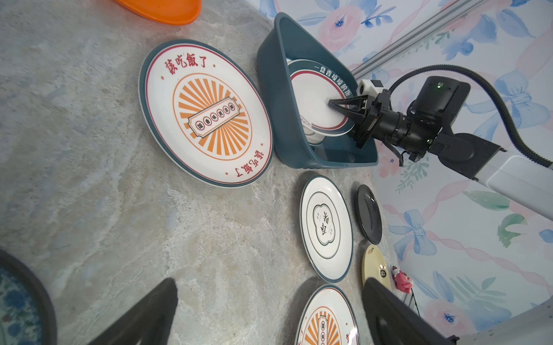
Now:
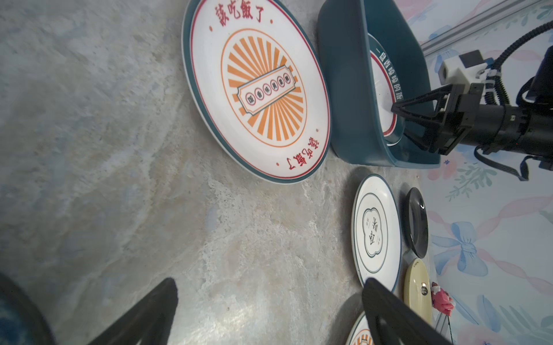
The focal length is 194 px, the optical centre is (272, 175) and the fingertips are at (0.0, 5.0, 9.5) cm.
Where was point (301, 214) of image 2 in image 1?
[253, 213]
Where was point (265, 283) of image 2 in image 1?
[223, 269]
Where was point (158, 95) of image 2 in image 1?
[122, 130]
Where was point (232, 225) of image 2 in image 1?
[190, 224]
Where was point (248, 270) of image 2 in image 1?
[206, 259]
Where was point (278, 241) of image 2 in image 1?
[233, 235]
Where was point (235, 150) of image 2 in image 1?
[187, 165]
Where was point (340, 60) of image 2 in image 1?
[274, 89]
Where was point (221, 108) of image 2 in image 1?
[174, 134]
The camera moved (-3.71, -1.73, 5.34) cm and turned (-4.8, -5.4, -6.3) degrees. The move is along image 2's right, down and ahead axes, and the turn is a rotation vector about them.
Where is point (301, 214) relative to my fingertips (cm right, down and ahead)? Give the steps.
Same point in image 1: (253, 213)
Lens distortion: small
Corrected for the turn = (253, 213) rotated by (4.8, 5.4, 6.3) degrees = (268, 195)
Shift in x = 268 - 301 = -33 px
Pixels from centre = 268 - 272 = -4 px
Depth = (focal length * move right - pixels from centre * move ahead) / shift = (194 * (-3.71) - (-4) * 5.34) / (-33) = (-719.74 - (-21.36)) / (-33) = -698.38 / (-33) = 21.2 cm
Right of the camera: about 3.1 cm
Down from the camera: about 4.0 cm
From the fingertips = (right, down, depth) - fingertips = (3.1, 4.0, 21.2) - (0.0, 5.0, 9.5) = (3.1, -1.0, 11.7) cm
Between the fingers? no
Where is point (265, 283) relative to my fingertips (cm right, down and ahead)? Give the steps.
Same point in image 1: (223, 269)
Lens distortion: small
Corrected for the turn = (223, 269) rotated by (4.8, 5.4, 6.3) degrees = (235, 243)
Shift in y = 243 - 283 = -40 px
Pixels from centre = 243 - 175 = 68 px
Depth = (focal length * move down - pixels from centre * move ahead) / shift = (194 * (-1.73) - 68 * 5.34) / (-40) = (-335.62 - 363.12) / (-40) = -698.74 / (-40) = 17.5 cm
Right of the camera: about -0.7 cm
Down from the camera: about 9.1 cm
From the fingertips = (right, down, depth) - fingertips = (-0.7, 9.1, 17.5) - (0.0, 5.0, 9.5) = (-0.7, 4.1, 8.0) cm
Between the fingers? no
